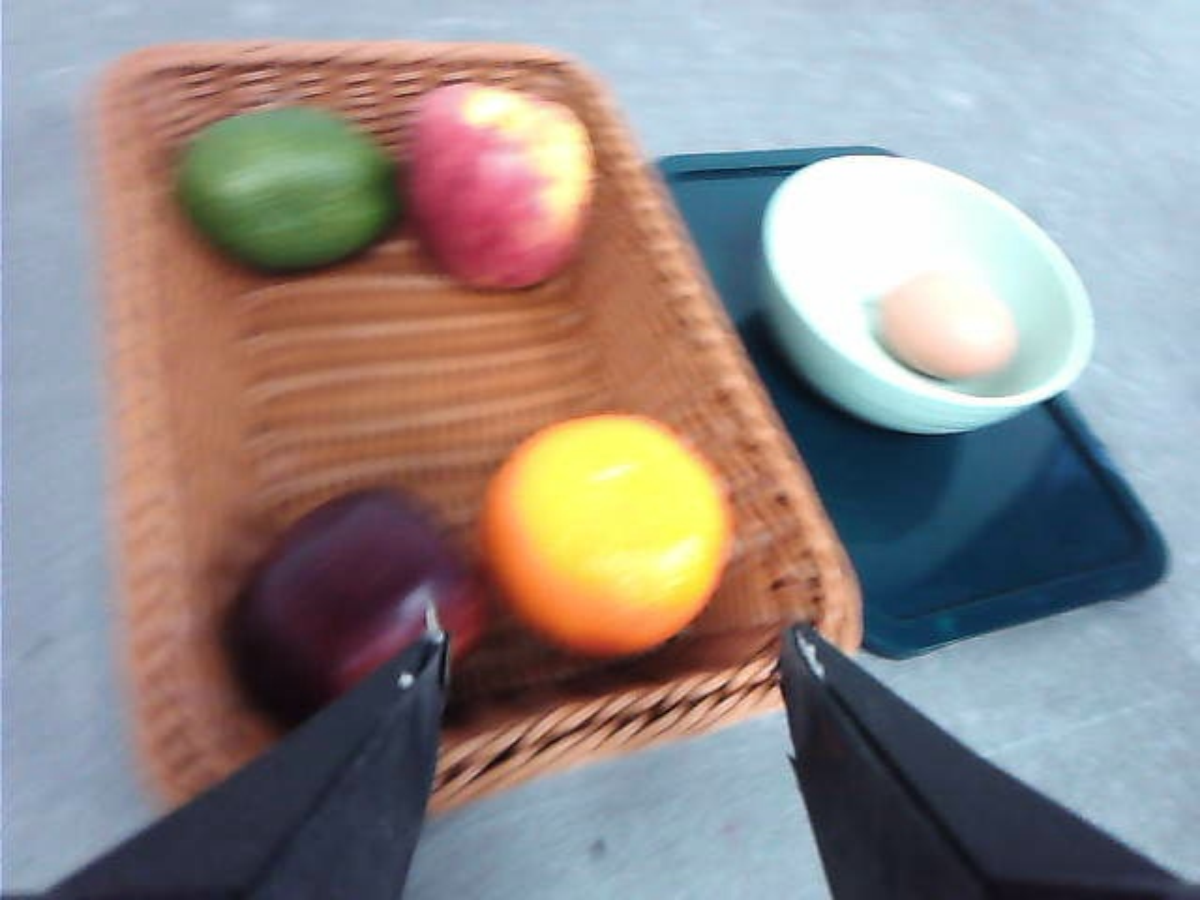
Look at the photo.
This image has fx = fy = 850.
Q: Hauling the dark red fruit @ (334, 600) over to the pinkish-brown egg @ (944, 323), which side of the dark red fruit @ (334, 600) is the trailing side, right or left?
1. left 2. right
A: 1. left
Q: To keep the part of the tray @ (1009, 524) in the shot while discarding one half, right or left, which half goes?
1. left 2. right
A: 1. left
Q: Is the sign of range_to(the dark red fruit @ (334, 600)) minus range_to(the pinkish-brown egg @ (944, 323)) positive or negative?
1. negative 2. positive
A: 1. negative
